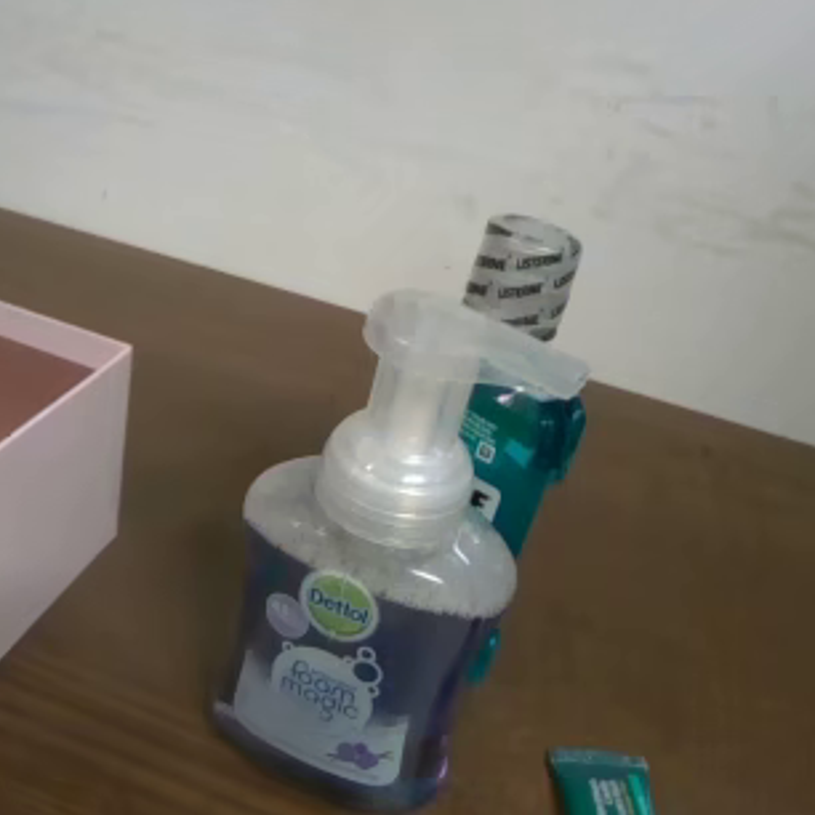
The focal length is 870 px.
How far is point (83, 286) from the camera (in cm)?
58.6
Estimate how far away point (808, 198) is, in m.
0.546
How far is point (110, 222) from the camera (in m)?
0.666
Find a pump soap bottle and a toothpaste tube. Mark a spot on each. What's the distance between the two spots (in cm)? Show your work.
Pump soap bottle: pixel (384, 573), depth ≈ 23.6 cm
Toothpaste tube: pixel (597, 779), depth ≈ 29.8 cm
Difference in the image plane ≈ 11.4 cm
Depth difference = 29.8 − 23.6 = 6.2 cm
Total distance = √(difference in the image plane² + depth difference²) = √(11.4² + 6.2²) = 13.0 cm
